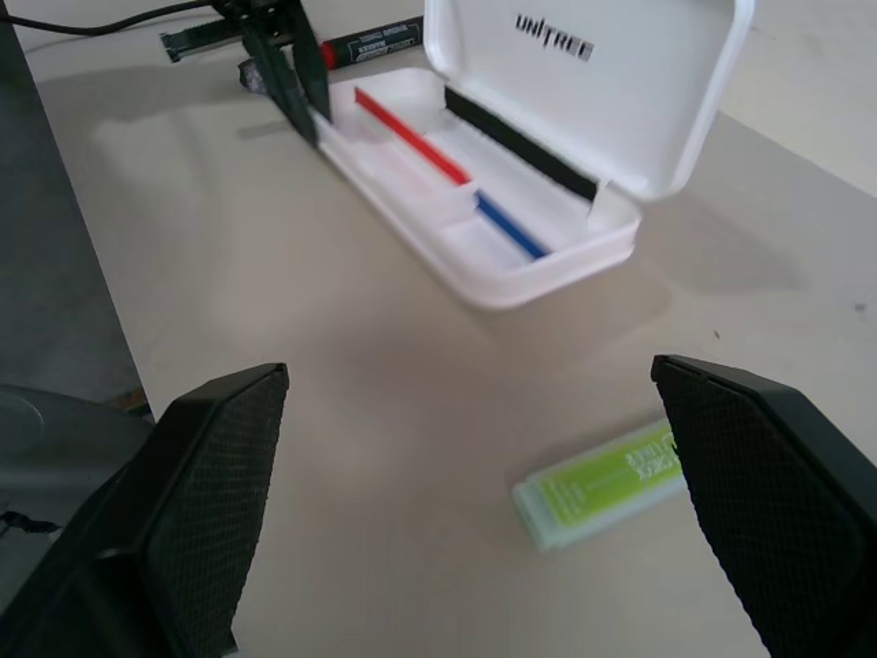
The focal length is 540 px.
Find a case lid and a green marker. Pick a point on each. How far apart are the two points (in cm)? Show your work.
Case lid: at (565, 58), depth ≈ 24.5 cm
Green marker: at (580, 496), depth ≈ 18.6 cm
Offset in the image plane ≈ 18.2 cm
Depth offset = 24.5 − 18.6 = 5.9 cm
Distance = √(offset in the image plane² + depth offset²) = √(18.2² + 5.9²) = 19.1 cm
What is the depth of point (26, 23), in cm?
41.5
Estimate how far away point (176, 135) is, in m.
0.33
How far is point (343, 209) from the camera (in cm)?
28.9
